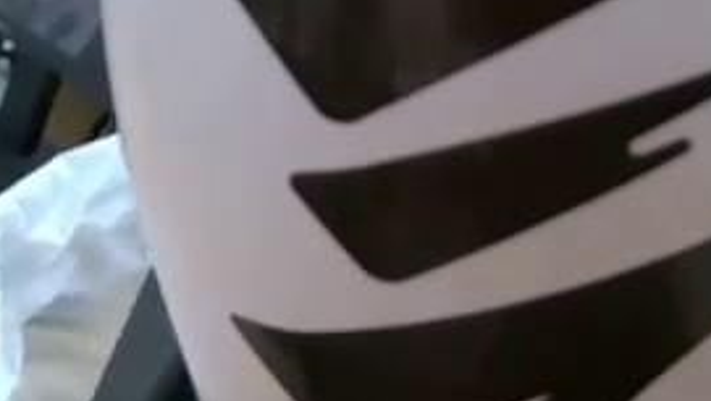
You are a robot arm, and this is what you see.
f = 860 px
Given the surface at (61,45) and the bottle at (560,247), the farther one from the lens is the surface at (61,45).
